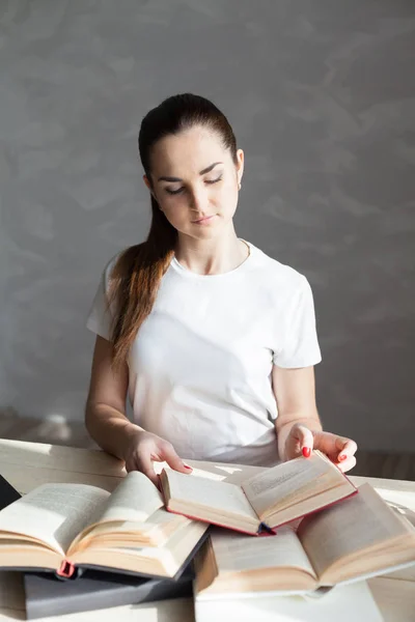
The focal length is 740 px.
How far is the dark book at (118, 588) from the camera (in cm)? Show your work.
Edge pixels: (24, 597), (192, 583)
Real size ≈ 19.0 cm
Apparent size = √((192 - 24)² + (597 - 583)²) = 169 px
Depth = focal length × real size / apparent size = 740 × 19.0 / 169 = 83.2 cm
